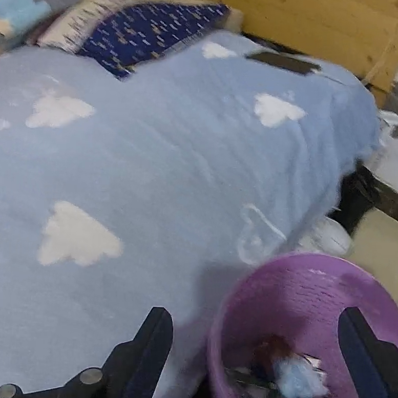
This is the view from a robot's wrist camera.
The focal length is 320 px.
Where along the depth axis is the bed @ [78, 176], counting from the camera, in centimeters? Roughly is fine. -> 39
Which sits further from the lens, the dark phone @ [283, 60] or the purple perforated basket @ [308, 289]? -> dark phone
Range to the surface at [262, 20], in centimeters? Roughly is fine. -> 76
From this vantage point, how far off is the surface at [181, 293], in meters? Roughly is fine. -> 0.30
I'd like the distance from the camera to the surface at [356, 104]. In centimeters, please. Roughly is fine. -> 56
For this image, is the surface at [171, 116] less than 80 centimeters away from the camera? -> Yes
